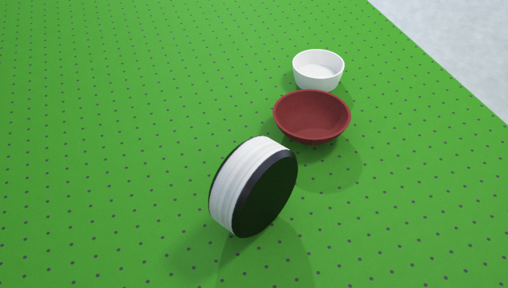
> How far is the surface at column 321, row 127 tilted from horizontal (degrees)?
0
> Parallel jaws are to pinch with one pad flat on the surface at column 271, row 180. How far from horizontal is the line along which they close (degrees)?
0
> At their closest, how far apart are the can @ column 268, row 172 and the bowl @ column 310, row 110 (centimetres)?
4.7
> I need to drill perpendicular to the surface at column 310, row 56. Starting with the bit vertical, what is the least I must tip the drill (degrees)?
81
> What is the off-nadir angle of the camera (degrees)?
46
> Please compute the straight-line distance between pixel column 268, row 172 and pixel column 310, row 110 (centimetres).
17.9
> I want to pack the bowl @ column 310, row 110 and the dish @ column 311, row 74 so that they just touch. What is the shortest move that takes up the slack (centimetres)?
2.3
